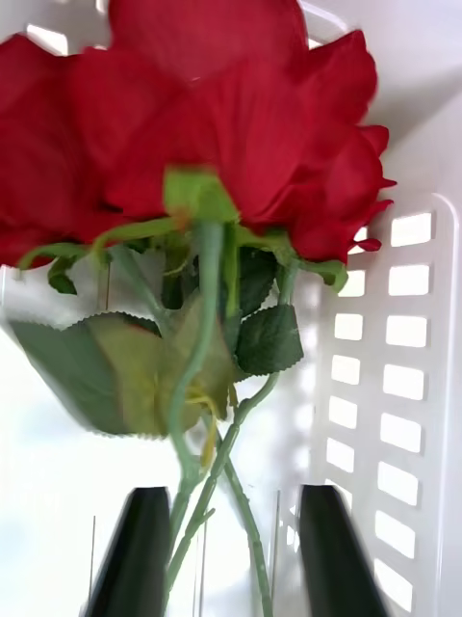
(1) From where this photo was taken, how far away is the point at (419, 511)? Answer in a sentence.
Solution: The point at (419, 511) appears at a camera distance of 17.3 centimetres.
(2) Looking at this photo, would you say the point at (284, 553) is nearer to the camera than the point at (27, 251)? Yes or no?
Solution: no
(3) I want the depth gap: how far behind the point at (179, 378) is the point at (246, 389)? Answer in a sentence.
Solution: The point at (246, 389) is farther from the camera than the point at (179, 378) by 9.4 centimetres.
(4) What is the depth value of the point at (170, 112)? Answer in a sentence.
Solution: From the lens, the point at (170, 112) is about 9.8 centimetres away.
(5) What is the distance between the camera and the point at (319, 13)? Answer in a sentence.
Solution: The range from the camera to the point at (319, 13) is 13.6 centimetres.
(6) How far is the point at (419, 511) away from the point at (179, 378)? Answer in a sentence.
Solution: The point at (419, 511) and the point at (179, 378) are 13.2 centimetres apart.
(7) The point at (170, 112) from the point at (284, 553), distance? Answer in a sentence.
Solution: As the crow flies, the point at (170, 112) to the point at (284, 553) is 25.1 centimetres.
